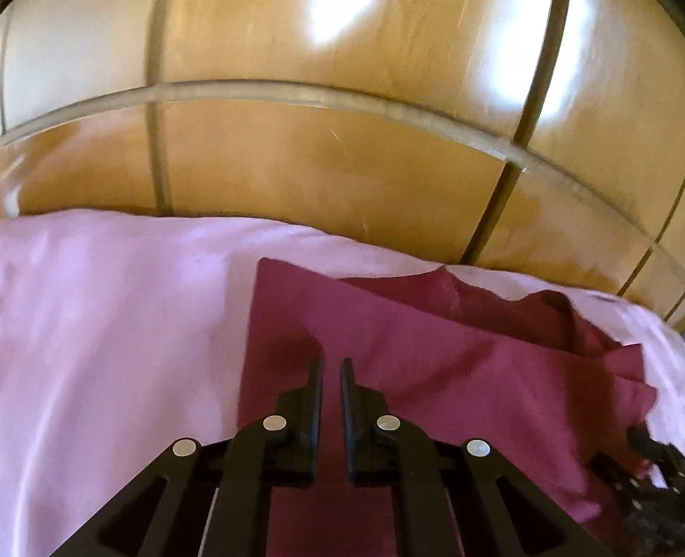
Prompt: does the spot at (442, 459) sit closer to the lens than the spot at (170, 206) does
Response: yes

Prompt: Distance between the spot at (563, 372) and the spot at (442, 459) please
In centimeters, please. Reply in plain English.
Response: Taking depth into account, the spot at (563, 372) and the spot at (442, 459) are 17.4 cm apart.

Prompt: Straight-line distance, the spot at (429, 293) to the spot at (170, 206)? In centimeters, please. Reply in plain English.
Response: The distance of the spot at (429, 293) from the spot at (170, 206) is about 30.4 cm.

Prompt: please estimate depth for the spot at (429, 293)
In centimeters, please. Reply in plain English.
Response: Looking through the camera, the spot at (429, 293) is about 21.9 cm away.

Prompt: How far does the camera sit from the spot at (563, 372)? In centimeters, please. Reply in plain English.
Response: Looking through the camera, the spot at (563, 372) is about 16.5 cm away.

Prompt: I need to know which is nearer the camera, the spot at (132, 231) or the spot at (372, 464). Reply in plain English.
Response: Of the spot at (132, 231) and the spot at (372, 464), nearest the camera position is the spot at (372, 464).

